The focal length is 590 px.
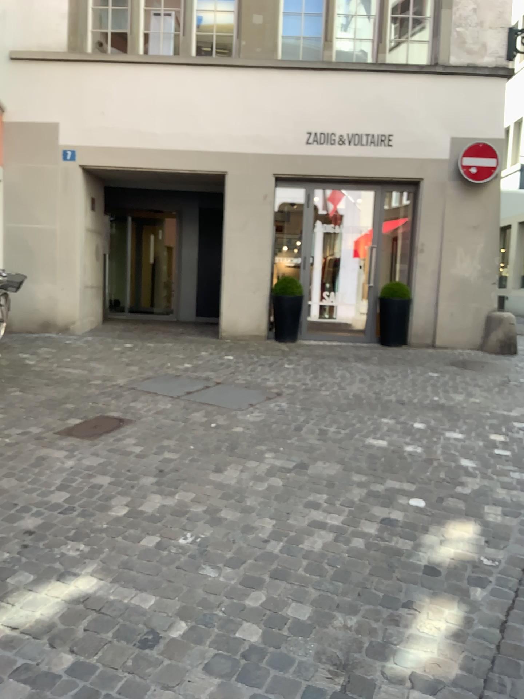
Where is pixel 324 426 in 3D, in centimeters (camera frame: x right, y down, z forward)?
(48, 61, 457)

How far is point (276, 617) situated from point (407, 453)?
203 centimetres

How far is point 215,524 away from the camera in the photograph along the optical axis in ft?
9.48

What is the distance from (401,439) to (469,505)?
3.55 feet

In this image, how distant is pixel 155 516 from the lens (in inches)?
116

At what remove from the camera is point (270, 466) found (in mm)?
3684

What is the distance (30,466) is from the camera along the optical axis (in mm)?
3557

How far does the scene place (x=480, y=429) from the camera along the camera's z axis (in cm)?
452

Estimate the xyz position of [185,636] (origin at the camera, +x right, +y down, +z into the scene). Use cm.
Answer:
(-27, 102, 207)

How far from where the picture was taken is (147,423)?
4.51 metres

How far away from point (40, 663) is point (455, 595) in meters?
1.58

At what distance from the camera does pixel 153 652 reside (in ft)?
6.53

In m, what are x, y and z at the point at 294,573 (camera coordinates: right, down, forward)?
(0.13, 0.96, 2.48)

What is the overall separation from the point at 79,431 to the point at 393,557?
2.51 meters

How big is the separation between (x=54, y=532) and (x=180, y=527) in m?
0.59

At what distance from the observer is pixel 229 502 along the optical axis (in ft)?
10.3

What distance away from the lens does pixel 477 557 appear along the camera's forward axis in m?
2.68
